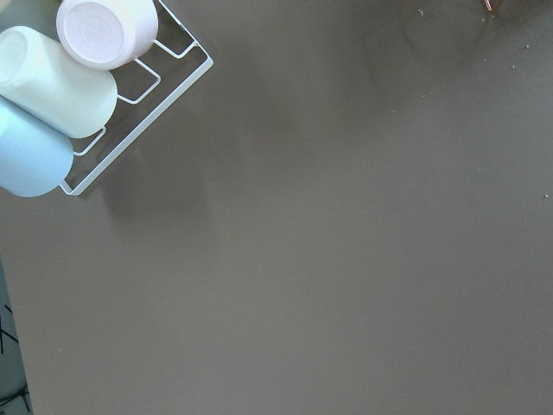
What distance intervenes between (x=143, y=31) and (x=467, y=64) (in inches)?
12.19

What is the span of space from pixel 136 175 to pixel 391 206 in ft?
0.947

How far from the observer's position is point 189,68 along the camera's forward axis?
0.459 m

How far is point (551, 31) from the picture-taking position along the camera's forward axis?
0.388 metres

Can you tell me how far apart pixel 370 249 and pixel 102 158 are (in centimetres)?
32.5

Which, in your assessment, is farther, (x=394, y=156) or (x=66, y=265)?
(x=66, y=265)

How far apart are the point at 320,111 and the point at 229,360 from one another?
288 mm

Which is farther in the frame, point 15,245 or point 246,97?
point 15,245

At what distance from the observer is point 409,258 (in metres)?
0.404

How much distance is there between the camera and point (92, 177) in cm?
47.4

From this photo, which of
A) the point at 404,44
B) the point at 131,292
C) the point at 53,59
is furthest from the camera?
the point at 131,292

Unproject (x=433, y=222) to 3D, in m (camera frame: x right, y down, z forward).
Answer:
(0.156, 0.013, 0.401)

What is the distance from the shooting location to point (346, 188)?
0.421m

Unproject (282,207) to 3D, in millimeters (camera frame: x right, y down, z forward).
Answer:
(7, -3, 433)

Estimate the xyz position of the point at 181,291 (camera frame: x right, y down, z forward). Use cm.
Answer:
(-10.8, 9.2, 45.2)

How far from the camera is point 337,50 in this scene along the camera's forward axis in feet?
1.409

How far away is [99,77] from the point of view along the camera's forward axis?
1.179 feet

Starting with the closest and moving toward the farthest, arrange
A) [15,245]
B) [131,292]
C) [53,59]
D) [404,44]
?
[53,59]
[404,44]
[131,292]
[15,245]

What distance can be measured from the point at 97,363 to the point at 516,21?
58.2 centimetres

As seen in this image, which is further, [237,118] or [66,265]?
[66,265]

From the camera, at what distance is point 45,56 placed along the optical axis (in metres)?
0.322

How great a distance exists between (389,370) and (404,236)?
13.6 centimetres

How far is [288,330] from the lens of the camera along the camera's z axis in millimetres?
427
